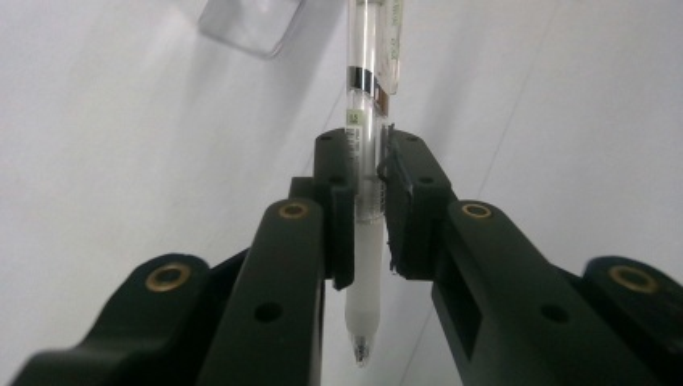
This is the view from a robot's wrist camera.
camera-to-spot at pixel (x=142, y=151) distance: 213 millimetres.
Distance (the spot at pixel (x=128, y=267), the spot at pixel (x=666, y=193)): 293 millimetres.
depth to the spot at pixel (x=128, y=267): 204 millimetres.
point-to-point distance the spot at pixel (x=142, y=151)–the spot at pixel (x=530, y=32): 236 millimetres.
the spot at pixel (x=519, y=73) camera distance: 190 millimetres.
